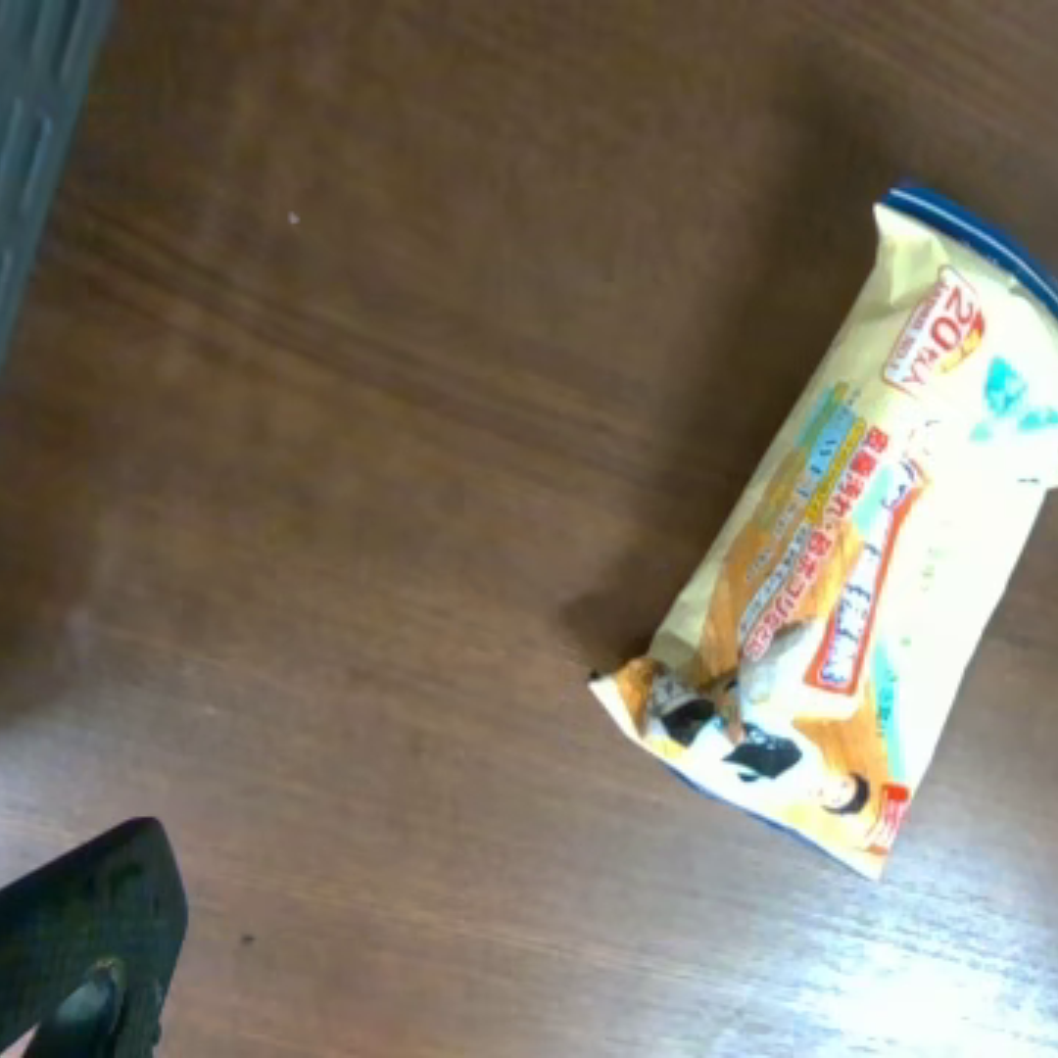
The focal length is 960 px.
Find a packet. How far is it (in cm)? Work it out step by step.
Pixel: (786, 692)
Edges: (732, 803), (1048, 277)
Apparent size = sqrt((1048 - 732)^2 + (803 - 277)^2) = 614 px
Physical size: about 19.8 cm
Distance = focal length * physical size / apparent size = 960 * 19.8 / 614 = 31.0 cm
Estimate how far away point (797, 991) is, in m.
0.378
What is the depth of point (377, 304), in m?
0.311
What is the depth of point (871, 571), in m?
0.313
